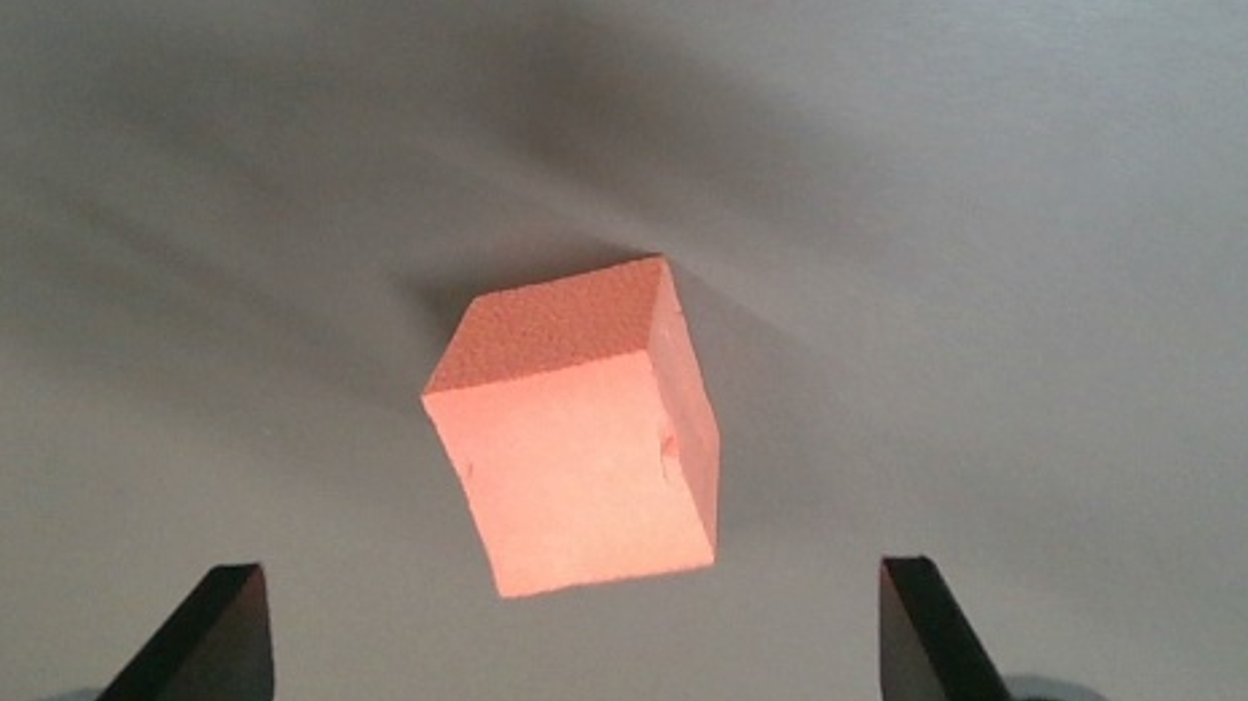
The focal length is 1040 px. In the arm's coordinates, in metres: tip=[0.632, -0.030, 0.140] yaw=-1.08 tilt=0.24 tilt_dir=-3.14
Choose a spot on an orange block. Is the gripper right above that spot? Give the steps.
Orange block: pixel (564, 398)
Where the gripper would land: (638, 331)
Offset right in the image ≈ -0.018 m
Offset up in the image ≈ -0.014 m
Image right, in the arm's axes = (cos(yaw), sin(yaw)) = (cos(-1.08), sin(-1.08)) = (0.471, -0.882)
Image up, in the arm's axes = (-sin(yaw), cos(yaw)) = (0.882, 0.471)
Move = offset right × image right + offset up × image up = -0.018 × (0.471, -0.882) + (-0.014) × (0.882, 0.471) = (-0.021, 0.009) m
Target = tip + move = (0.632, -0.030) + (-0.021, 0.009) = (0.611, -0.021) m
Distance to move = √((-0.021)² + 0.009²) = 0.023 m
Lined up (within 0.02 m)? 0.023 ≥ 0.02, so no
